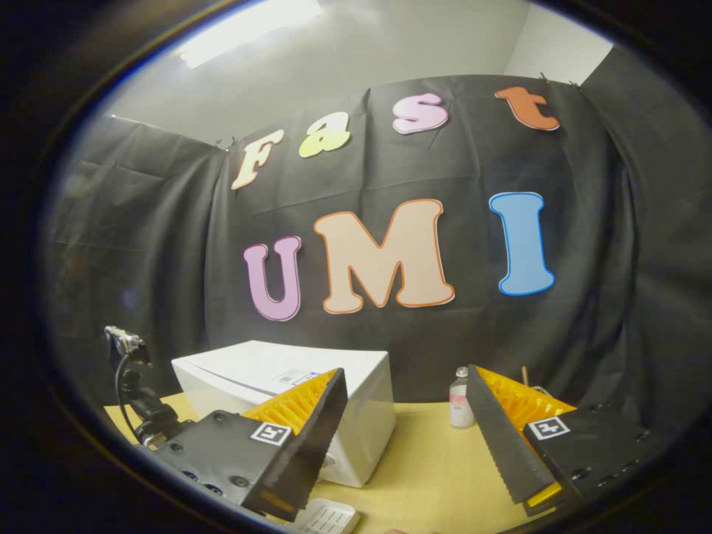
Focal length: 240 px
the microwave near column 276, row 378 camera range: 343 millimetres
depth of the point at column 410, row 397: 554 millimetres
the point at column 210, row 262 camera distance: 946 millimetres
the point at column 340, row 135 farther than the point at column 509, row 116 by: 227 millimetres
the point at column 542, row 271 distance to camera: 448 millimetres
